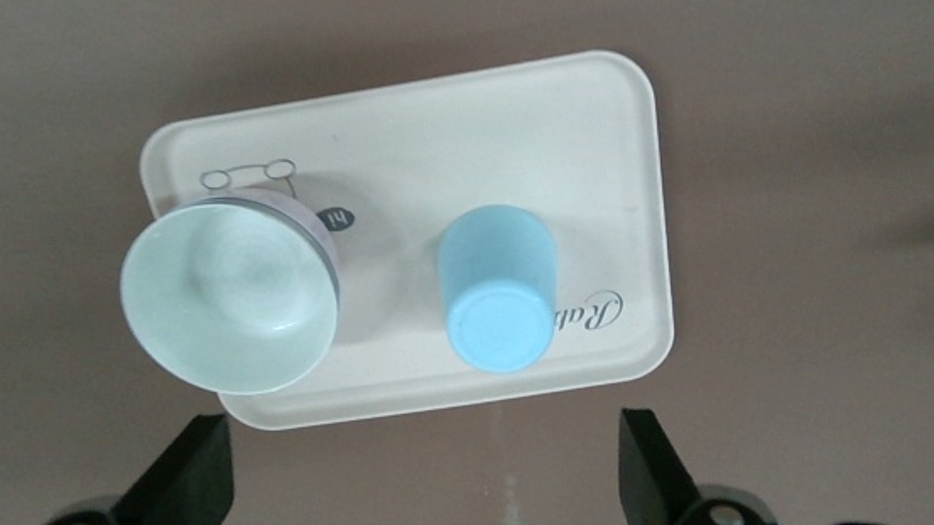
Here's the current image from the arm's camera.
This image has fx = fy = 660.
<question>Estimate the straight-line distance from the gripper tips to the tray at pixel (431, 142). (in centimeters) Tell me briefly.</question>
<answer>approx 24.1 centimeters</answer>
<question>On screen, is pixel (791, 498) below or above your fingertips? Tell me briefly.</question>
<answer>In the photo, pixel (791, 498) is below the fingertips.</answer>
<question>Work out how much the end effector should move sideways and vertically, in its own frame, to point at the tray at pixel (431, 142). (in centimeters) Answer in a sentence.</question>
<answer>Go 1.3 centimeters to the left and 6.2 centimeters up.</answer>
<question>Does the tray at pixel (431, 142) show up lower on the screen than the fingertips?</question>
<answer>No.</answer>
